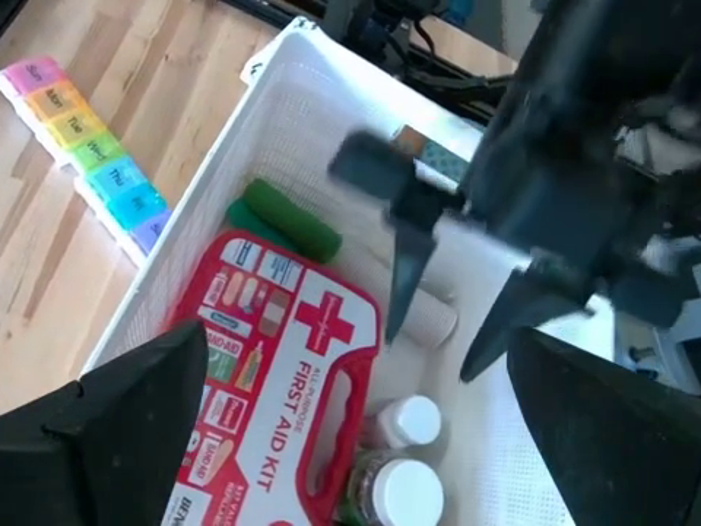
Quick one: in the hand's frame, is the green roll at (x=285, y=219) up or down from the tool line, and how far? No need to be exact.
You'd move 5 centimeters down.
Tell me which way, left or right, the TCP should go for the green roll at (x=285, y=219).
Left.
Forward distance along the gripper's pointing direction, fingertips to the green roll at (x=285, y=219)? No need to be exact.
About 32 centimeters along the axis.
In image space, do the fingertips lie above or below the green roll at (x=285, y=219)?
In the frame, the fingertips are below the green roll at (x=285, y=219).
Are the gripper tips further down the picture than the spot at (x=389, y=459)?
No.
